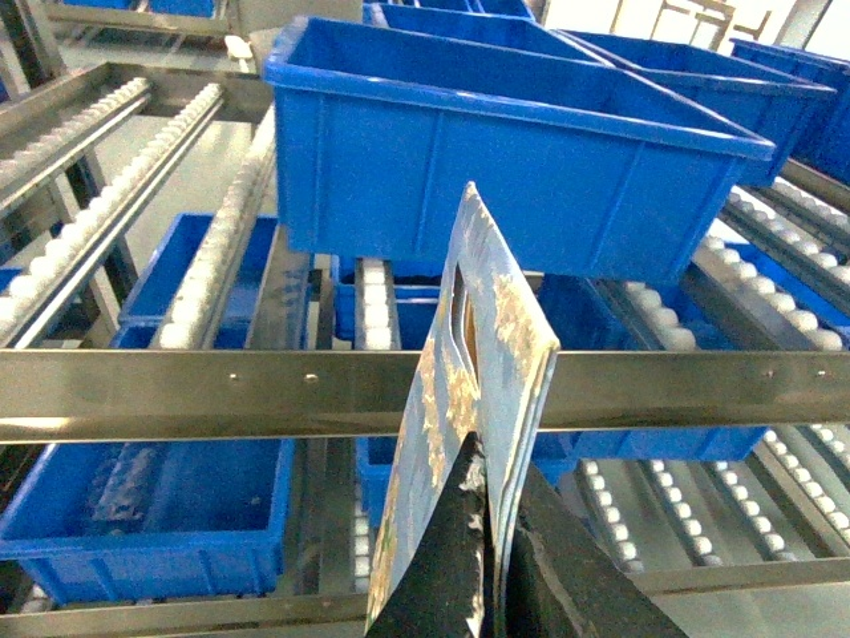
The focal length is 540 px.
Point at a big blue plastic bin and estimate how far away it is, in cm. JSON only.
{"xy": [429, 112], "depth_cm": 45.7}
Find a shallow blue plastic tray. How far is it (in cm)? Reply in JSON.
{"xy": [825, 140], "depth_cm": 118.5}
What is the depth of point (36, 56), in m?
0.935
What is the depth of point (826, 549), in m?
1.055
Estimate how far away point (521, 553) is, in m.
0.072
